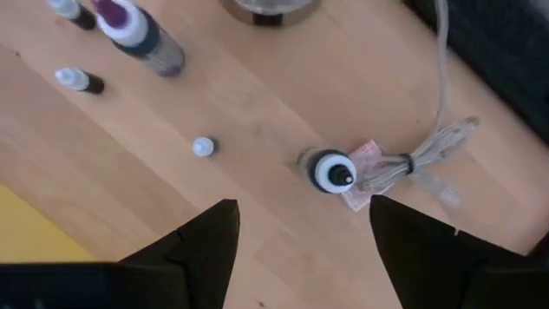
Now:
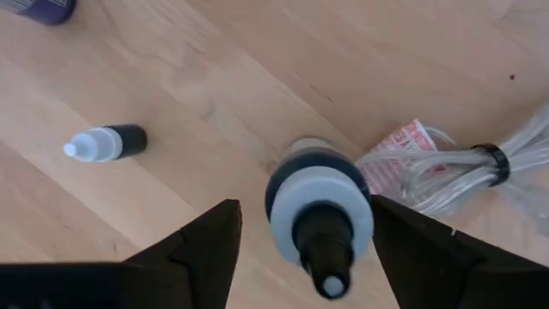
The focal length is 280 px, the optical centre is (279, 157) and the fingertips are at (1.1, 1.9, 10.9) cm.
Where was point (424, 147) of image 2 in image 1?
[376, 154]
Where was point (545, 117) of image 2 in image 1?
[431, 141]
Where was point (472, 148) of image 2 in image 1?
[398, 155]
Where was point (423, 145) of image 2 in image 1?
[375, 152]
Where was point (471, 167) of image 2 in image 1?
[397, 164]
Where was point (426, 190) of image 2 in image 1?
[376, 174]
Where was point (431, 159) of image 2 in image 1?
[379, 160]
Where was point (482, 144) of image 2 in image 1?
[403, 153]
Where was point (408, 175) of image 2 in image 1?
[368, 167]
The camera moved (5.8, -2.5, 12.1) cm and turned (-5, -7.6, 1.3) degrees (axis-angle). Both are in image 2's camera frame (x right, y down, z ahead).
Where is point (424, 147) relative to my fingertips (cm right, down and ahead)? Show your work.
Same point in image 1: (376, 154)
Lens distortion: small, but there's too little parallax to triangulate reliably
Estimated depth ~ 14.0 cm
Right of the camera = (x - centre x) * depth / focal length = (424 - 279) * 14.0 / 280 = 7.2 cm
Down from the camera = (y - centre y) * depth / focal length = (147 - 157) * 14.0 / 280 = -0.5 cm
Offset = (right, down, depth) - fingertips = (7.2, -0.5, 14.0) - (1.1, 1.9, 10.9) = (6.1, -2.4, 3.1) cm
Is that point where the fingertips would close? no
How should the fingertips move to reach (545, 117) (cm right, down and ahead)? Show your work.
Same point in image 1: (431, 141)
Lens distortion: small
With the camera's turn undone = (431, 141) rotated by (5, 7.6, -1.3) degrees = (484, 109)
Disparity in x = 484 - 545 = -61 px
Pixels from centre = 484 - 279 = 205 px
Depth = (focal length * move right - pixels from centre * move ahead) / disparity = (280 * 5.8 - 205 * 12.1) / (-61) = (1624 - 2480.5) / (-61) = -856.5 / (-61) = 14.0 cm
Right of the camera ~ 13.5 cm
Down from the camera ~ -2.0 cm
Offset = (right, down, depth) - fingertips = (13.5, -2.0, 14.0) - (1.1, 1.9, 10.9) = (12.4, -3.9, 3.1) cm
Is that point where the fingertips would close? no
